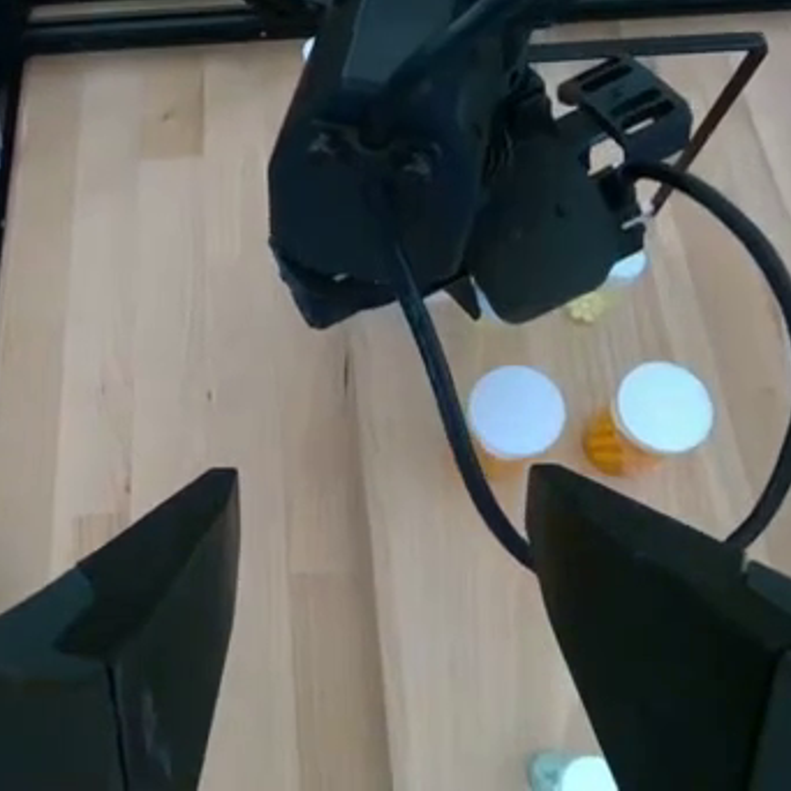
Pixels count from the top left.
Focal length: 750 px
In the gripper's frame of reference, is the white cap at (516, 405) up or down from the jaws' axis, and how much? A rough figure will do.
down: 8 cm
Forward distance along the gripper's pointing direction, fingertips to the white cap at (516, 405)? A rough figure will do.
23 cm
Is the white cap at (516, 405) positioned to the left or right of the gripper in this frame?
right
